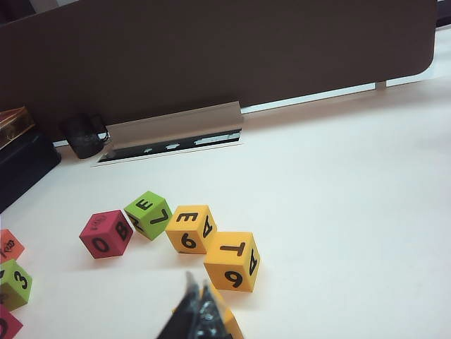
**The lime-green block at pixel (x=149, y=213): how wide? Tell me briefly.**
My estimate is 2.6 in.

